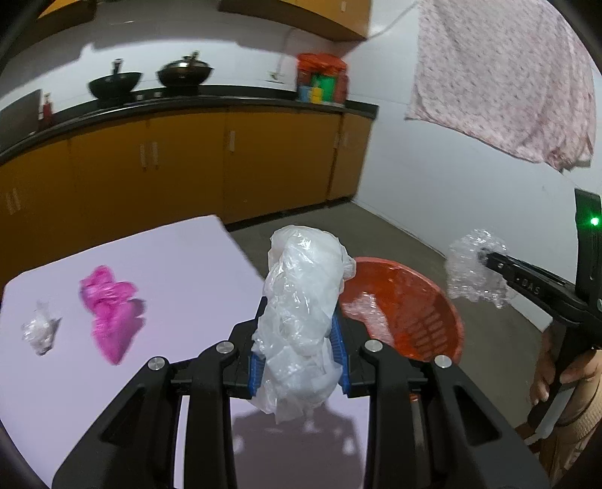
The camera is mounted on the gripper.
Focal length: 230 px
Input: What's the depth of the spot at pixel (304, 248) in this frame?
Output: Roughly 4.1 inches.
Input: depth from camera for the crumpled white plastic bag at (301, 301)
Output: Depth: 3.5 inches.
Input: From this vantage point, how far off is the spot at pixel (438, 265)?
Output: Its depth is about 53.1 inches.
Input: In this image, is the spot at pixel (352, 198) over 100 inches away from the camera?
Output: No
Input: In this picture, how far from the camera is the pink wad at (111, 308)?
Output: Approximately 7.9 inches.
